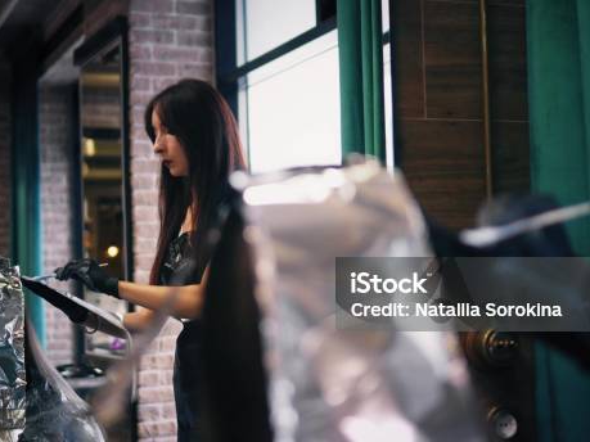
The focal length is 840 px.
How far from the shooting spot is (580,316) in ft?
3.09

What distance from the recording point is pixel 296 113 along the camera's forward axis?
151 inches

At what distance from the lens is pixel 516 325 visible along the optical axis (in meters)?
1.62

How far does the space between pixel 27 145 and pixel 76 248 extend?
0.88 metres

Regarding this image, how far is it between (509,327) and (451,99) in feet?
2.17

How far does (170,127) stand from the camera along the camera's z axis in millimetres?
2304

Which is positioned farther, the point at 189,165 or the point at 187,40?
the point at 187,40

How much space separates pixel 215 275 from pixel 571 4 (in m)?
1.42

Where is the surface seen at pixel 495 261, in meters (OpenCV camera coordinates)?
(0.24, 0.05, 1.00)

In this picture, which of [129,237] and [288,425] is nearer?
[288,425]

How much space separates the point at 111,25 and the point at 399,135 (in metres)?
2.64

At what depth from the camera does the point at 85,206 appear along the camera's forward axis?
584 centimetres

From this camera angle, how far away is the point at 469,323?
1895 mm

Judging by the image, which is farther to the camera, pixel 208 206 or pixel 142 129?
pixel 142 129

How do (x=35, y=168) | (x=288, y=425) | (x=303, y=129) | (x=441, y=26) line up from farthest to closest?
(x=35, y=168) → (x=303, y=129) → (x=441, y=26) → (x=288, y=425)

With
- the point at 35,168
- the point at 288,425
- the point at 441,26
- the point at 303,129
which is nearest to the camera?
the point at 288,425

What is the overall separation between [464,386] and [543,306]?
513 mm

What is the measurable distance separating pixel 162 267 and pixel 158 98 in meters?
0.48

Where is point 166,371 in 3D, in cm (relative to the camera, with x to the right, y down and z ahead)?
(-65, 76, 423)

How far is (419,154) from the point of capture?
6.95ft

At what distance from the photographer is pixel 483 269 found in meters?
1.22

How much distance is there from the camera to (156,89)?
422 centimetres

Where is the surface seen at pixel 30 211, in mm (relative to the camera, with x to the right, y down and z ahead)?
(-1964, -72, 6191)
